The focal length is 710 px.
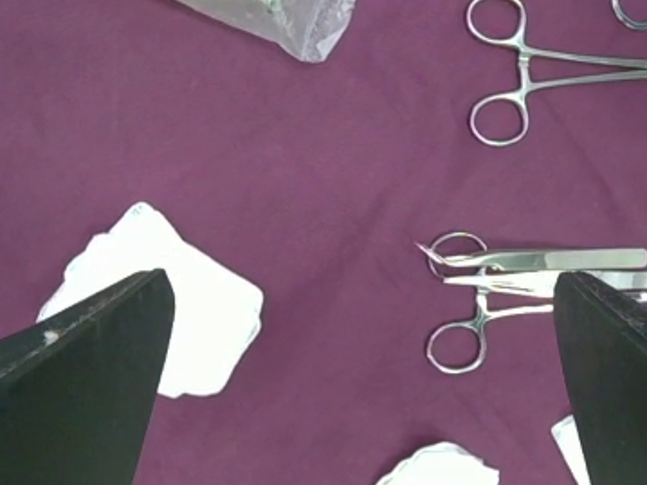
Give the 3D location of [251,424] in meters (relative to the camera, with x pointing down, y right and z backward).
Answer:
(0.080, -0.031, -0.319)

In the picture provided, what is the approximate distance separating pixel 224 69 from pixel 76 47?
60 millimetres

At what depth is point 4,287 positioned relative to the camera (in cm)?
30.2

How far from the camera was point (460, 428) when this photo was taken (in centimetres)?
32.9

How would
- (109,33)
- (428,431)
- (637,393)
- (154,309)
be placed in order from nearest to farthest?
(637,393), (154,309), (109,33), (428,431)

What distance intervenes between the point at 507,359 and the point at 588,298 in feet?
0.705

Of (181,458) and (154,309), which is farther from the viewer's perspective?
(181,458)

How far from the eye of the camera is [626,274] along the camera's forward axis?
330 mm

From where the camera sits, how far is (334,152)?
1.024 ft

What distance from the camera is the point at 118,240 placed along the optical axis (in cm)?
30.3

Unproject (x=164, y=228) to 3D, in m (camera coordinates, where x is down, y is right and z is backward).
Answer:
(-0.006, -0.066, -0.305)

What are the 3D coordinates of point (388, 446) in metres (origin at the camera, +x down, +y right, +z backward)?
(0.093, 0.030, -0.326)

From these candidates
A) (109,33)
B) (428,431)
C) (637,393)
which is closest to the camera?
(637,393)

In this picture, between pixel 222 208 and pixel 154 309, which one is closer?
pixel 154 309

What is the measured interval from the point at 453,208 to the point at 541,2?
10.5 centimetres

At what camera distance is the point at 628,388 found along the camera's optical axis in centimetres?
10.2

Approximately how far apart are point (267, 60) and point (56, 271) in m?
0.125

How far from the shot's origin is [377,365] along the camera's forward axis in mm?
322

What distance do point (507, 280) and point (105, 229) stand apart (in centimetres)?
17.8

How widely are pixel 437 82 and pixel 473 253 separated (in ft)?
0.262

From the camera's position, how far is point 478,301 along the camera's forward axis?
0.323 m

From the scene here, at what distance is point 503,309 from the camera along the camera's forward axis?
0.326 m

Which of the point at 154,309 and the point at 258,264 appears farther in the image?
the point at 258,264
